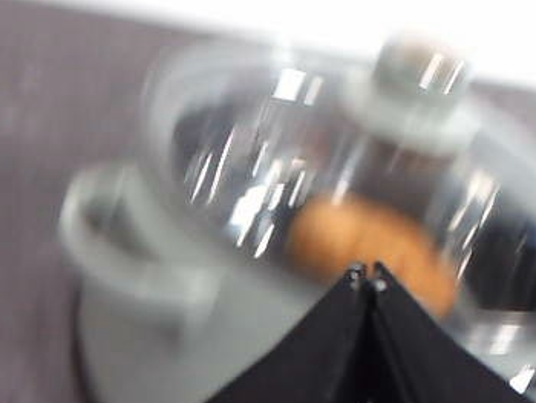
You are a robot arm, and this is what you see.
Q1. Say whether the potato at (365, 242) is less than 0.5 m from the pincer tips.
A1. Yes.

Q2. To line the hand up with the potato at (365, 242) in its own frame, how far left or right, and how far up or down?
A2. 0.001 m to the left; 0.098 m down.

